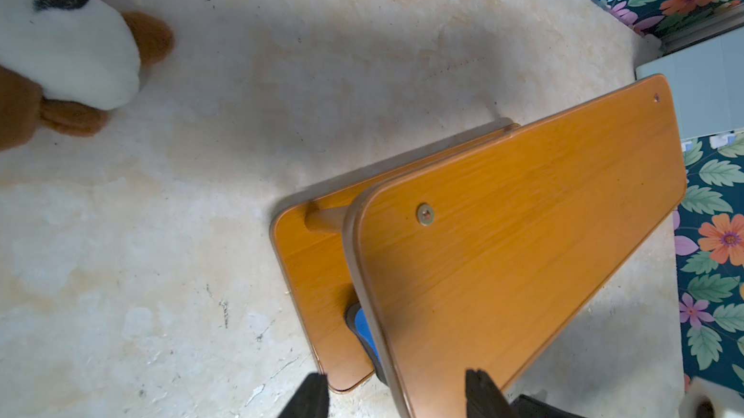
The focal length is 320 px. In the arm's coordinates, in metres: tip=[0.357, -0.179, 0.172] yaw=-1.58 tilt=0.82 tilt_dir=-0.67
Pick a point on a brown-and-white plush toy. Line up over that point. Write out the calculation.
Brown-and-white plush toy: at (31, 45)
Where the gripper would land: (379, 372)
Offset right in the picture ≈ -0.123 m
Offset up in the picture ≈ 0.126 m
Picture right, in the arm's axes = (cos(yaw), sin(yaw)) = (cos(-1.58), sin(-1.58)) = (-0.009, -1.000)
Picture up, in the arm's axes = (-sin(yaw), cos(yaw)) = (1.000, -0.009)
Move = offset right · picture right + offset up · picture up = -0.123 · (-0.009, -1.000) + 0.126 · (1.000, -0.009) = (0.127, 0.122) m
Target = tip + move = (0.357, -0.179) + (0.127, 0.122) = (0.484, -0.057) m
Length of the move = √(0.127² + 0.122²) = 0.176 m
Lined up before the move (within 0.02 m)? 0.176 ≥ 0.02, so no
